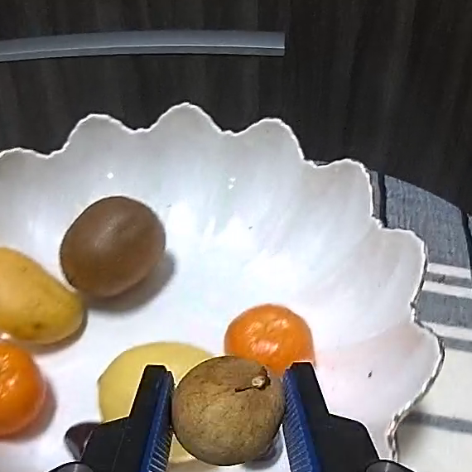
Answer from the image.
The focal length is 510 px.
Sweeping your gaze from the left side of the picture, which of the yellow mango seen at (x=19, y=293) or the kiwi seen at (x=113, y=246) would you notice earlier?
The yellow mango.
Does the small brown round fruit seen at (x=228, y=411) fail to be nearer the lens than the yellow mango seen at (x=19, y=293)?
No.
Which way do you tap the small brown round fruit seen at (x=228, y=411), right or left in this view, to close the gap between it and the kiwi seen at (x=113, y=246)?
Left.
Someone named the side of the small brown round fruit seen at (x=228, y=411) that the yellow mango seen at (x=19, y=293) is on and got it wrong. Which side did they name, right or left?
Right.
Suppose the image is rotated 180 degrees. Which of the small brown round fruit seen at (x=228, y=411) or the yellow mango seen at (x=19, y=293) would end up nearer the bottom edge?
The yellow mango.
